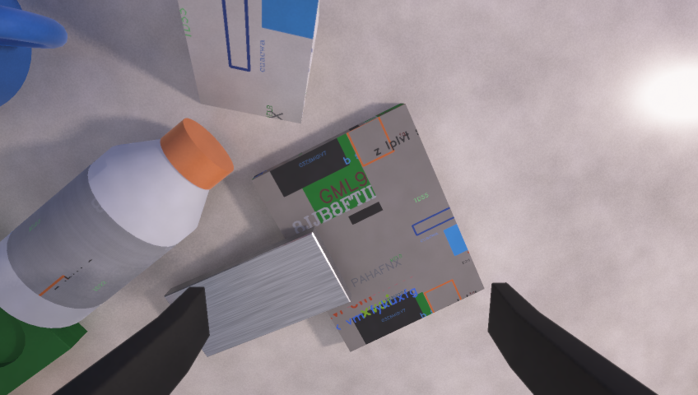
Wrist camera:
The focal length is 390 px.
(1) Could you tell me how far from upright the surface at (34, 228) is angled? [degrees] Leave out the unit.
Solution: 46
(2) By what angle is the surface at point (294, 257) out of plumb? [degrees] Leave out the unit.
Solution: 81
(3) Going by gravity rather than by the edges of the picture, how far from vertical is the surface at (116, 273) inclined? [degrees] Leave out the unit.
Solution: 45
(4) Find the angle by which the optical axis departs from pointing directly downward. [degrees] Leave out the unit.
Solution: 16
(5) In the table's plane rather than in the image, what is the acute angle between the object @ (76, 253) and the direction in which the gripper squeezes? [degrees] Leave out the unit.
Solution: 37
